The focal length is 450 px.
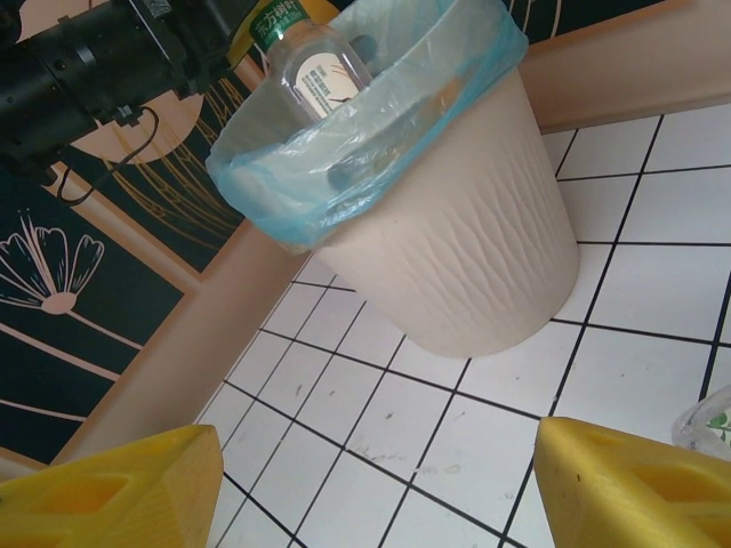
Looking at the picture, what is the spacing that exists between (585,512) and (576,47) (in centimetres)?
63.0

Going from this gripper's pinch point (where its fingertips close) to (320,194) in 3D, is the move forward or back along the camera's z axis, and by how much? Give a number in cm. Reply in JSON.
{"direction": "forward", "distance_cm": 21.1}

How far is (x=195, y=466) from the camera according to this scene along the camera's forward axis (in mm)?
81

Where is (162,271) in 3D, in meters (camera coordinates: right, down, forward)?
(-0.327, -0.012, 0.727)

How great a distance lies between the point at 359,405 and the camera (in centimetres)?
52.2

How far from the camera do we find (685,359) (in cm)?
35.3

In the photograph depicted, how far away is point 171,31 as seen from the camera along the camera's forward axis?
25.9cm

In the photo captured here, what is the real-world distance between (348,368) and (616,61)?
503 mm

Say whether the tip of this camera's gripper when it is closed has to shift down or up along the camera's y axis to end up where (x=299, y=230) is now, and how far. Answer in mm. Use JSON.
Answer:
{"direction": "up", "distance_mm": 71}

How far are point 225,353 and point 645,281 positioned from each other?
65.3 centimetres

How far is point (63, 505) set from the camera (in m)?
0.068

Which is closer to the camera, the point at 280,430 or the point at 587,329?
the point at 587,329

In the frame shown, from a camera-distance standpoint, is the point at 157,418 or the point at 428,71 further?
the point at 157,418

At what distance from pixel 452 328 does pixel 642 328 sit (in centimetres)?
16.2

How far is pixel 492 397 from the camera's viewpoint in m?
0.429

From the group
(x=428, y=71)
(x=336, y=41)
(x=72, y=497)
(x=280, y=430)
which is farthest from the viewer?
(x=280, y=430)

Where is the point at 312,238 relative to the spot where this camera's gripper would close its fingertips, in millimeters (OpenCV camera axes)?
(-41, -65, 244)

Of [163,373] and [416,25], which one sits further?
[163,373]

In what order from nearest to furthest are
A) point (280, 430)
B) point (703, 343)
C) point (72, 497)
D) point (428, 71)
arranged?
point (72, 497) < point (428, 71) < point (703, 343) < point (280, 430)

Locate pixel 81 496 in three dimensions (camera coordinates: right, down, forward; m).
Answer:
(-0.045, 0.034, 0.071)

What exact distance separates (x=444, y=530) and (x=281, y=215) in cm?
29.3

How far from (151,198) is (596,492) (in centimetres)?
75.8

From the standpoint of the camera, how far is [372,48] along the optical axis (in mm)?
477

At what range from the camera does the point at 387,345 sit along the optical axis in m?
0.557

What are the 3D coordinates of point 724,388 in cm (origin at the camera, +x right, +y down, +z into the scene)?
(22.8, 7.0, 28.4)

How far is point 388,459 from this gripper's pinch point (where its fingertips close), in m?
0.390

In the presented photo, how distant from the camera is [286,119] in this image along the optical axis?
475 mm
